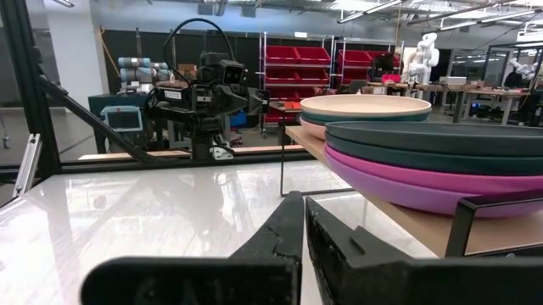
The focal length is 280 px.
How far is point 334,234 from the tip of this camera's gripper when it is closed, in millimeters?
40

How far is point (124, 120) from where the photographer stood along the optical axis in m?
2.436

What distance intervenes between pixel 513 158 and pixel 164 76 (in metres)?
3.130

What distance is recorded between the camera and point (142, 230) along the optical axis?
439 mm

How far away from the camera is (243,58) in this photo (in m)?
4.311

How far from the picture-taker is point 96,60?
456.6cm

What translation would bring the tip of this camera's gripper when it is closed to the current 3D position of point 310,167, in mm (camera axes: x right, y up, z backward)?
(95, -19, -648)

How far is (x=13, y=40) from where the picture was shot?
1.832 feet

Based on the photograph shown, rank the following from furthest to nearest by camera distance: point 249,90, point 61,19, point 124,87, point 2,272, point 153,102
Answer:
point 61,19
point 124,87
point 153,102
point 249,90
point 2,272

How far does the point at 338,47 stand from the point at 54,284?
4.838 metres

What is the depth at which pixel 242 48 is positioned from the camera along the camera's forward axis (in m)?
4.288

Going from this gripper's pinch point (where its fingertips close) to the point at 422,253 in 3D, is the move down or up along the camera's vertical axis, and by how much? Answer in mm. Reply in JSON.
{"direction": "down", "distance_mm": 127}

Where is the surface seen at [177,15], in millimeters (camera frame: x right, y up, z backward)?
(-1614, 2351, -4633)

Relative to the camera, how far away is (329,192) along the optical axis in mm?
597

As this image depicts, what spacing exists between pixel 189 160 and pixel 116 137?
183 millimetres

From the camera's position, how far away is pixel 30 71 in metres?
0.582

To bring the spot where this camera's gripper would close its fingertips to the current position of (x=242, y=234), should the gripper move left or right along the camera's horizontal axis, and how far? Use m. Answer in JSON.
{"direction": "left", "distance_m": 0.059}

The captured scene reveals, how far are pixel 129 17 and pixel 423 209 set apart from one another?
5470 millimetres

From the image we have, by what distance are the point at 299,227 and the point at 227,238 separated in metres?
0.377

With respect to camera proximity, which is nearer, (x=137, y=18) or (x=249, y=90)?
(x=249, y=90)

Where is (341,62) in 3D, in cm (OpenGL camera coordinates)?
(111.0, 147.8, -441.6)

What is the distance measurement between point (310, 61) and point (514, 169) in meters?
4.341

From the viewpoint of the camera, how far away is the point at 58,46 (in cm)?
444.8

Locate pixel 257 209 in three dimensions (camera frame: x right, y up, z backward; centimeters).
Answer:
(-2.8, -10.5, -51.5)

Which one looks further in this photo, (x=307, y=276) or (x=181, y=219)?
(x=181, y=219)

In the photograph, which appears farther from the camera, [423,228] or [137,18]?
[137,18]

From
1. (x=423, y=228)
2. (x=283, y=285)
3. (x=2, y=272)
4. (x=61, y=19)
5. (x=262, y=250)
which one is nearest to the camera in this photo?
(x=283, y=285)
